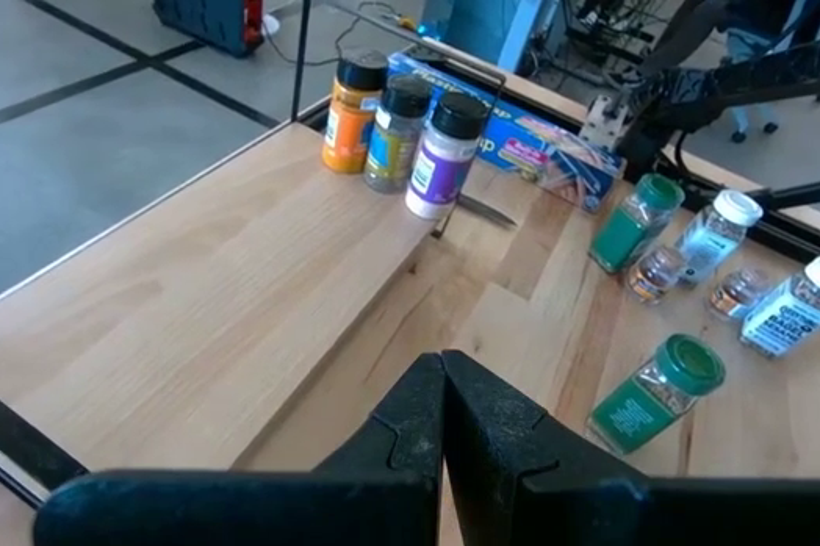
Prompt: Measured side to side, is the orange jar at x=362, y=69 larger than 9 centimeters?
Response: no

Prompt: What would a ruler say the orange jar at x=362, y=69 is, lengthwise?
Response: Best guess, 11.4 centimeters.

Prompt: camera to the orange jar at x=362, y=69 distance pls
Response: Close to 43.6 centimeters.

